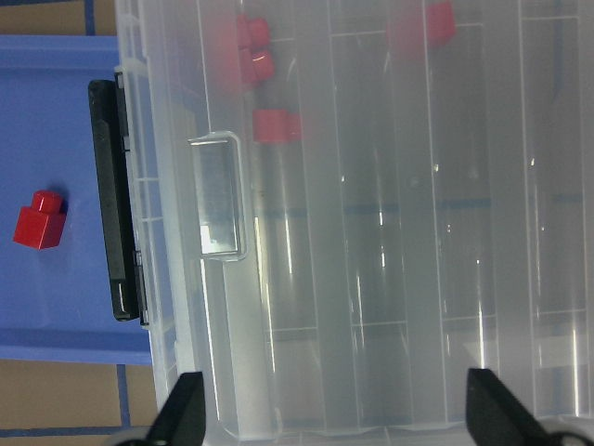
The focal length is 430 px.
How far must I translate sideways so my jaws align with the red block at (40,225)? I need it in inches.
11.1 to the left
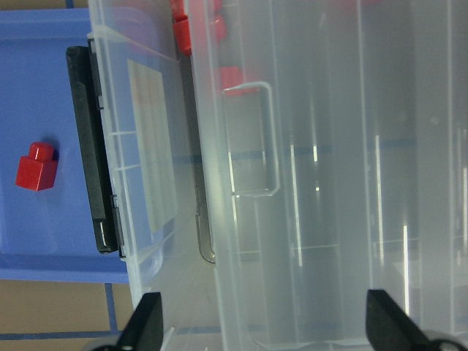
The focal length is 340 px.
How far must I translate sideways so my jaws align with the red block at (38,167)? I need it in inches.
10.2 to the left
